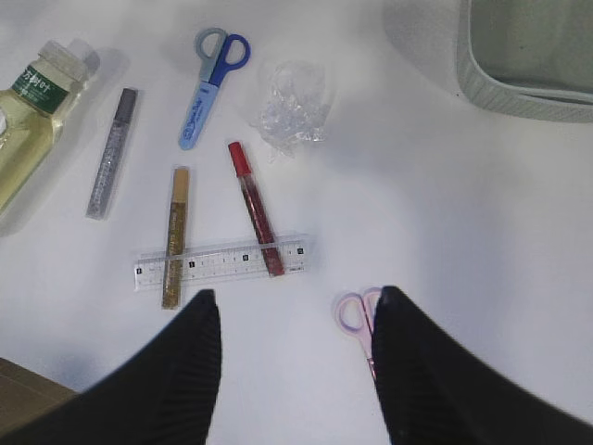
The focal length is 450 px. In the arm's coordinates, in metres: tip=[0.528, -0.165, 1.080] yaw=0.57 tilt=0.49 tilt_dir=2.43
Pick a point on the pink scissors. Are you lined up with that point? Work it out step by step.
Pink scissors: pixel (357, 316)
Where the gripper would land: (337, 247)
Gap right in the image ≈ 0.017 m
Gap up in the image ≈ -0.061 m
Image right, in the arm's axes = (cos(yaw), sin(yaw)) = (cos(0.57), sin(0.57)) = (0.842, 0.540)
Image up, in the arm's axes = (-sin(yaw), cos(yaw)) = (-0.540, 0.842)
Move = gap right × image right + gap up × image up = 0.017 × (0.842, 0.540) + (-0.061) × (-0.540, 0.842) = (0.047, -0.042) m
New position = tip + move = (0.528, -0.165) + (0.047, -0.042) = (0.575, -0.207) m
Length of the move = √(0.047² + (-0.042)²) = 0.063 m
Lined up (within 0.02 m)? 0.063 ≥ 0.02, so no
